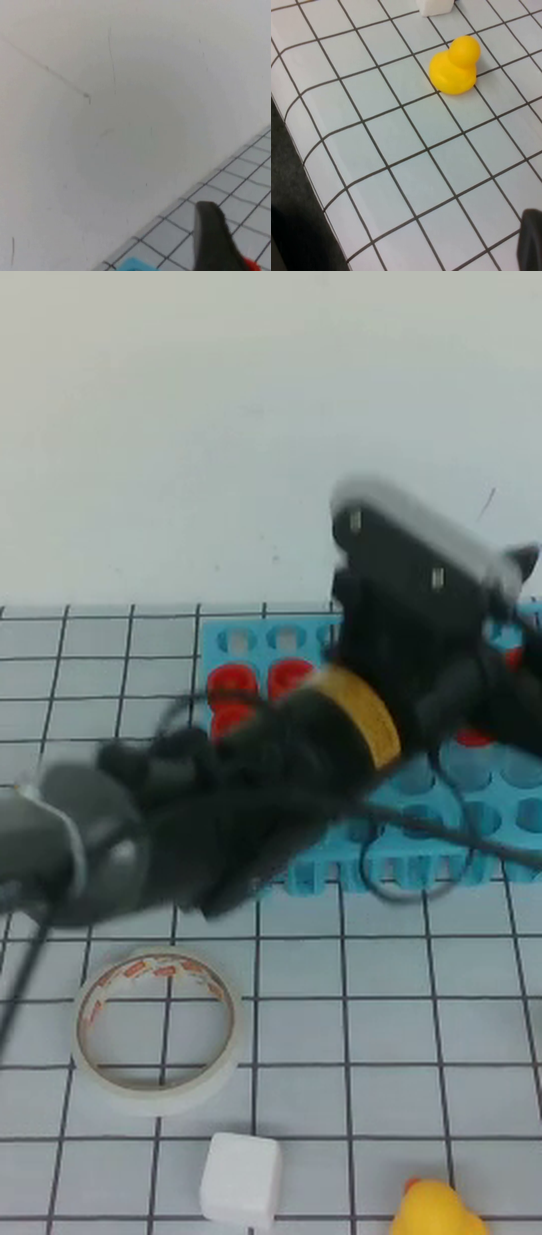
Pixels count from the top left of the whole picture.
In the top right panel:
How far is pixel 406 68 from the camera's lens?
41.0cm

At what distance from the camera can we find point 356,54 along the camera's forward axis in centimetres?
40.4

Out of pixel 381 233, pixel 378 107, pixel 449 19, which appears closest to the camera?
pixel 381 233

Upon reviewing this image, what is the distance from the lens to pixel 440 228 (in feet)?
1.099

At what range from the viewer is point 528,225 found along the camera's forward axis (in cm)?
10.4

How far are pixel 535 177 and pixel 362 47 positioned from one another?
0.820 feet

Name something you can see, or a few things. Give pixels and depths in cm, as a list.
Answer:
- yellow duck [456,67]: 38.1 cm

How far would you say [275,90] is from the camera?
383 millimetres

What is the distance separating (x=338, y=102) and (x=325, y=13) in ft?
0.410

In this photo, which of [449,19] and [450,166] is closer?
[450,166]

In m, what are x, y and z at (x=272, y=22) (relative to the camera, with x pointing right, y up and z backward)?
(-0.155, 0.130, -0.399)

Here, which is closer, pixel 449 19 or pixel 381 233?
pixel 381 233

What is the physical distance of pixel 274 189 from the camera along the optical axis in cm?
113.4

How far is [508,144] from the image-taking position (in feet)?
1.286

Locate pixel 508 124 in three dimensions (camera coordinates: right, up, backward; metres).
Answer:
(0.120, 0.013, -0.404)

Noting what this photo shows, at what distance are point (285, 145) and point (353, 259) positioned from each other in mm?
956

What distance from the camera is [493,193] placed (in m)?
0.362
